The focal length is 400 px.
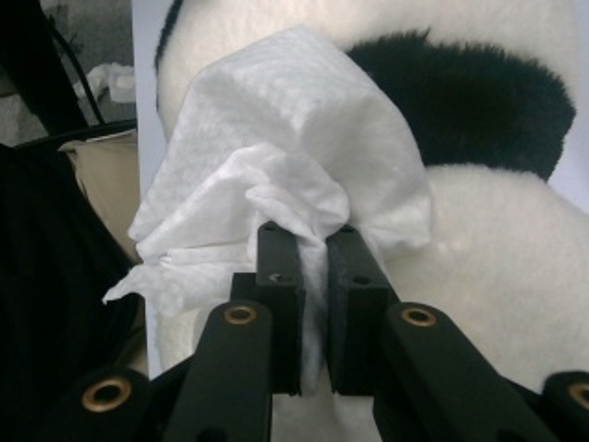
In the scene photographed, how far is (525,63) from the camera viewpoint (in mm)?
119

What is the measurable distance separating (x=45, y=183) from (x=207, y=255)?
0.285 metres

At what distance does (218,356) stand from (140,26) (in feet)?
0.922

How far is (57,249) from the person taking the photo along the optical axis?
294 mm

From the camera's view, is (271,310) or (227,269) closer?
(271,310)

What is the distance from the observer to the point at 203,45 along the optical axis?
126mm

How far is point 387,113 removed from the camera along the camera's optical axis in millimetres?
92

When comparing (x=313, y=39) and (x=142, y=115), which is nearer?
(x=313, y=39)

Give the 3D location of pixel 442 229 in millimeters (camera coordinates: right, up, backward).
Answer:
(39, -2, -109)

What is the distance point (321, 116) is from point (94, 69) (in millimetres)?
1233

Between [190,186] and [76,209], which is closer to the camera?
[190,186]

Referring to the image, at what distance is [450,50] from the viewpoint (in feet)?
0.392

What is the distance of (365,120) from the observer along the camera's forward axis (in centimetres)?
9.1

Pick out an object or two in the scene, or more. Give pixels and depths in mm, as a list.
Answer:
- crumpled white wipe [288,157]: 92 mm

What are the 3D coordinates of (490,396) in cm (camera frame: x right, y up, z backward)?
(2.6, -2.3, -5.4)

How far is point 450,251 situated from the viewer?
0.359 feet

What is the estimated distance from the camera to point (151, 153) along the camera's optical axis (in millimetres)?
230

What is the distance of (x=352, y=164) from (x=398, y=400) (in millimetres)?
52
